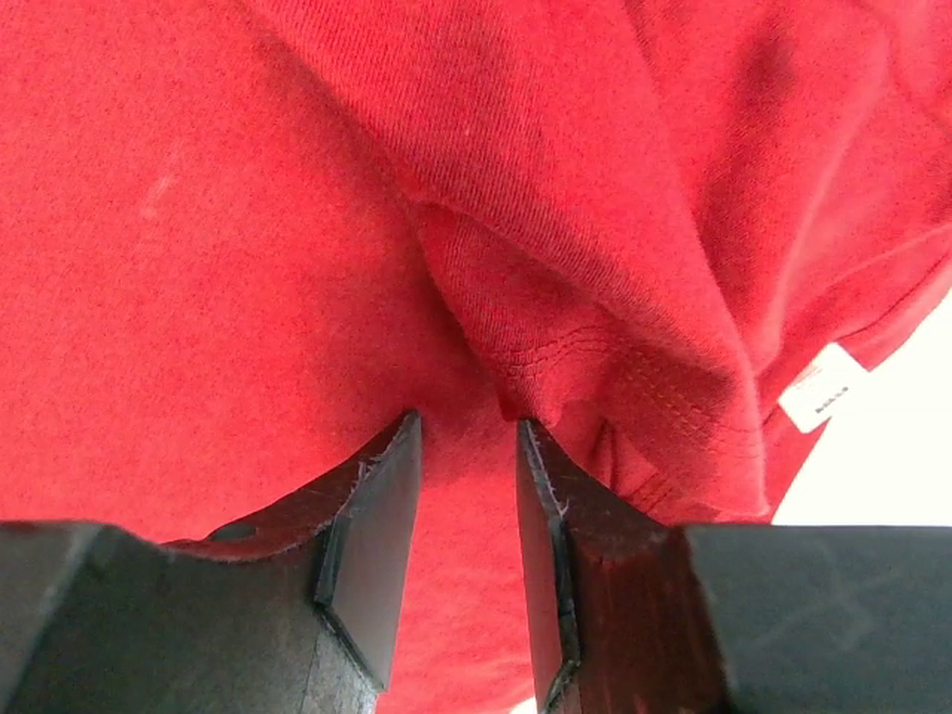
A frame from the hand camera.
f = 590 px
> If the red cloth at (308,219) were knocked straight sideways toward the closer of the photo's left and right edges, which edge would it head for, right or left?
Left.
> Which side should I shove the red cloth at (308,219) from, left or right, so it slides out of the frame across the more distant side edge?
Left.
